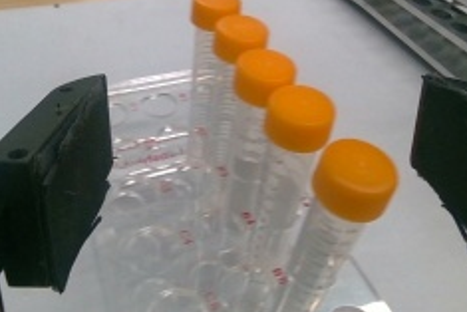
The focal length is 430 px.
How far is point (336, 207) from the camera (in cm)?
11.1
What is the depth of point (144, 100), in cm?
20.4
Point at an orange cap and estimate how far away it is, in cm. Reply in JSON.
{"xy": [354, 177], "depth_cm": 10.8}
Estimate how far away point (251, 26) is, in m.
0.17
